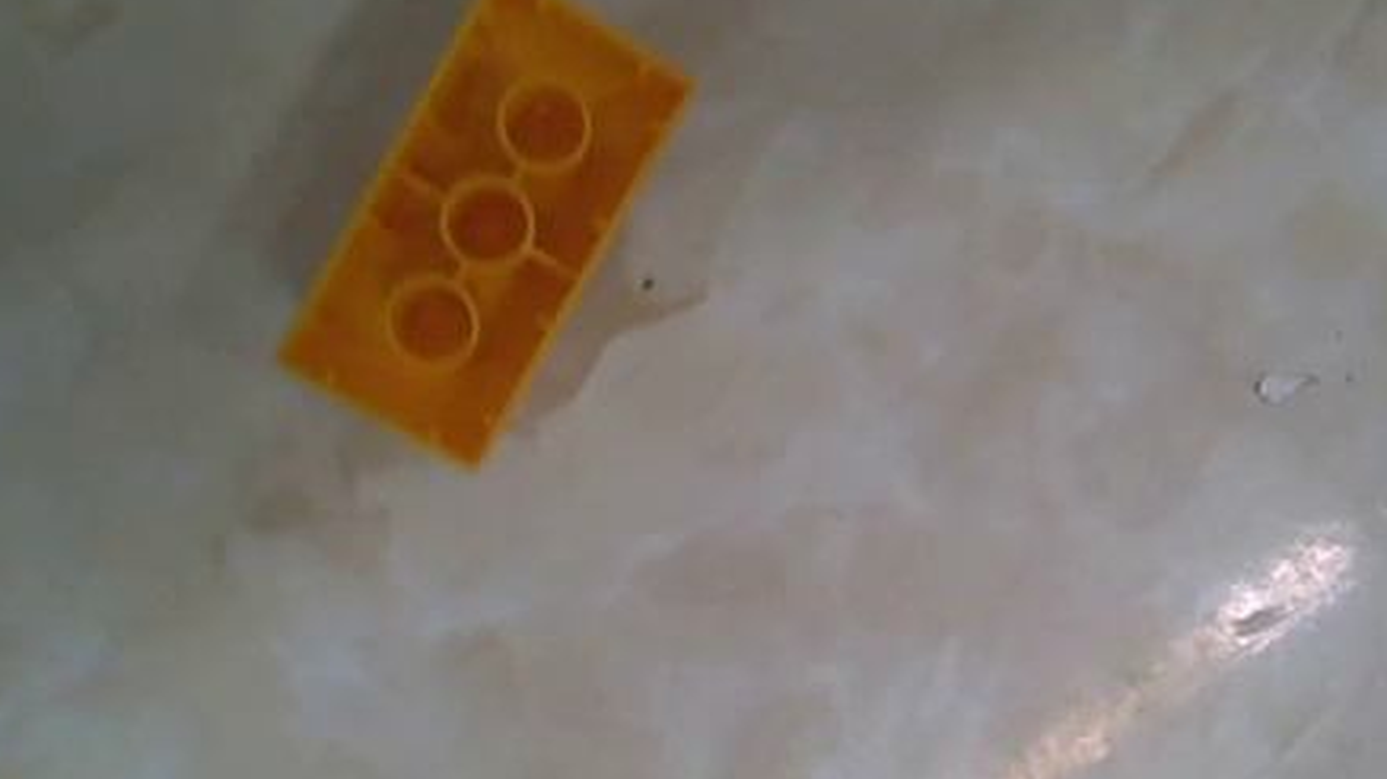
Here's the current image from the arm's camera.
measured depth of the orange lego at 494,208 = 0.177 m
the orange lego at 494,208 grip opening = 0.031 m
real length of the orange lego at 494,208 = 0.063 m
